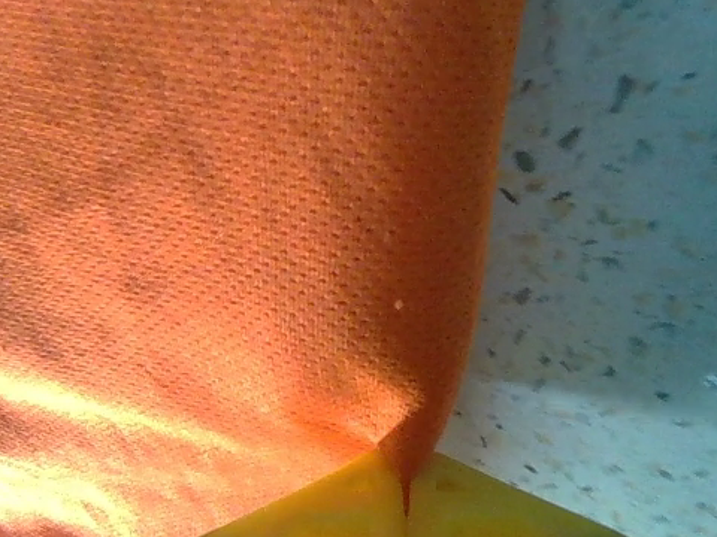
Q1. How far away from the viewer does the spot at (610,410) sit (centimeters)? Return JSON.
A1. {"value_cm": 9.4}

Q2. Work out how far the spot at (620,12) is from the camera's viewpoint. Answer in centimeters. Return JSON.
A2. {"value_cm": 6.7}

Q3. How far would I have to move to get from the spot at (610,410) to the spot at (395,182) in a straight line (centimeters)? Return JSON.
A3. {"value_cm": 5.3}

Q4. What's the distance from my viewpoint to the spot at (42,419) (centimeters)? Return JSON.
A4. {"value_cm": 15.2}

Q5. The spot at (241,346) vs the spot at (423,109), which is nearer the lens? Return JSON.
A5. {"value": "spot at (423,109)"}

